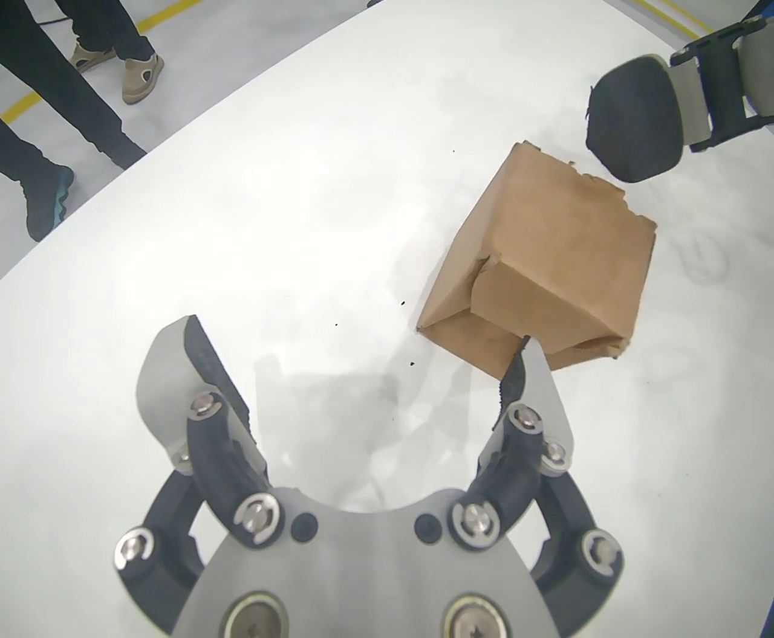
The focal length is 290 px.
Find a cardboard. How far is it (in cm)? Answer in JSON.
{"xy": [549, 258], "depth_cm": 10.7}
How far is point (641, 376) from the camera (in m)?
0.199
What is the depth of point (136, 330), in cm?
16.9
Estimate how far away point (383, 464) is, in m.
0.163
